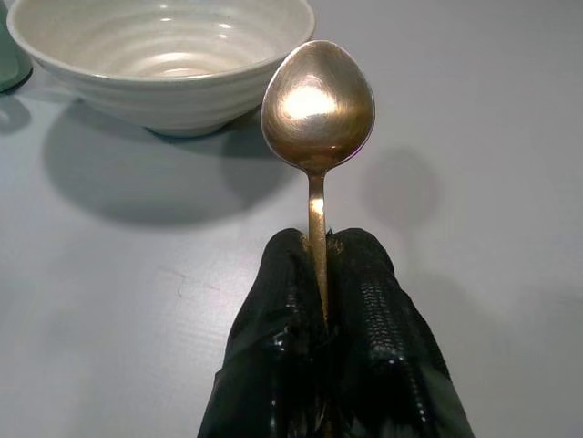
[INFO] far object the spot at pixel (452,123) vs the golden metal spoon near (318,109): the spot at pixel (452,123)
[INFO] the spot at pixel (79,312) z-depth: 15.6 cm
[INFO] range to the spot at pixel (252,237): 18.8 cm
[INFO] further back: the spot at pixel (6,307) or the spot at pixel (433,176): the spot at pixel (433,176)
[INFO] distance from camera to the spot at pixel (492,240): 19.5 cm
